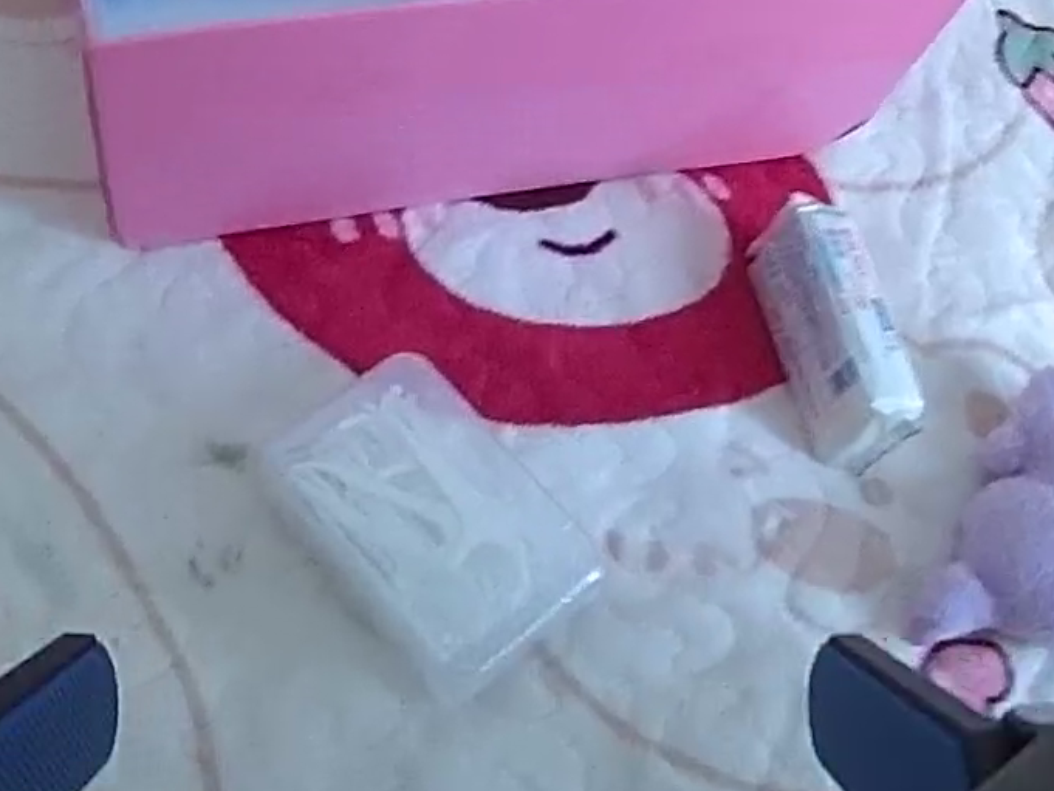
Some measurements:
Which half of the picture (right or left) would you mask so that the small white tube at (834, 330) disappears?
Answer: Right
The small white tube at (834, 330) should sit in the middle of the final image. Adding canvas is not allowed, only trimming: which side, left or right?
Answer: Left
